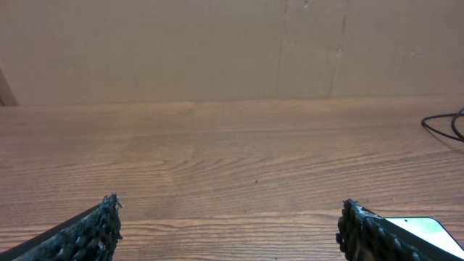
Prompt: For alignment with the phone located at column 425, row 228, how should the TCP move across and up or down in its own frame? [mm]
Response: Right by 227 millimeters / down by 150 millimeters

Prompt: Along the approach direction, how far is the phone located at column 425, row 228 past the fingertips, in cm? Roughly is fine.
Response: 12 centimeters

